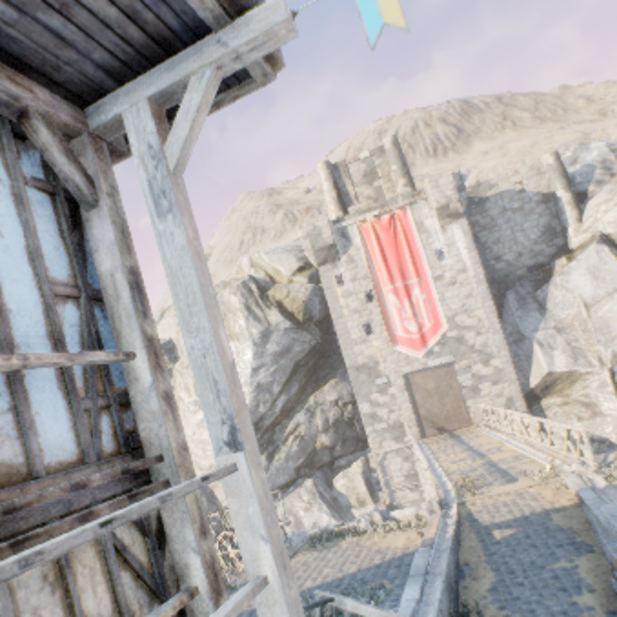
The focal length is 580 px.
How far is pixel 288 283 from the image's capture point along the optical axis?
40888 millimetres

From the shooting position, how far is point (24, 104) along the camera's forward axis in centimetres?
417

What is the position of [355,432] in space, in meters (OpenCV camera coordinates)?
(2.83, 8.08, 37.15)

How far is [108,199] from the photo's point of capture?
475 cm

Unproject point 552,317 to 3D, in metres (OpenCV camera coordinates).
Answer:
(13.91, 0.83, 36.25)

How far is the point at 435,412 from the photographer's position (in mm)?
35384

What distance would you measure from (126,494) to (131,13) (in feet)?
10.9

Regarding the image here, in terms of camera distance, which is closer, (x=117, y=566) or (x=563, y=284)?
(x=117, y=566)

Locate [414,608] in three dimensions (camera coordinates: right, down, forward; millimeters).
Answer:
(1794, 5240, 9864)

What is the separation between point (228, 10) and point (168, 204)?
4.67 feet

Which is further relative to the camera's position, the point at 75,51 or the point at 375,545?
the point at 375,545

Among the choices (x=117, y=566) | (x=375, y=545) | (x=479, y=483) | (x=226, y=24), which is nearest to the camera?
(x=117, y=566)

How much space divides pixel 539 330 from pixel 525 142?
183 feet

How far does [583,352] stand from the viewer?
113 ft

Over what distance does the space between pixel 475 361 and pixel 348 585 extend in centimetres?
2476

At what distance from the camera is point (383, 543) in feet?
49.1

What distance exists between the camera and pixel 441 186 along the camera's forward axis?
36.3 metres

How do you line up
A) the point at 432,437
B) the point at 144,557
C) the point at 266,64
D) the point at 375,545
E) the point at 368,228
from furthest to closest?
the point at 368,228
the point at 432,437
the point at 375,545
the point at 266,64
the point at 144,557

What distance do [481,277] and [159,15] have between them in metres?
33.5

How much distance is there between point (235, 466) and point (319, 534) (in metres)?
14.0

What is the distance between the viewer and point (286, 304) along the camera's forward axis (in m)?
39.5

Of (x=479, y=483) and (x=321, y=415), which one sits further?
(x=321, y=415)

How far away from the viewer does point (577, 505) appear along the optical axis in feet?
50.2
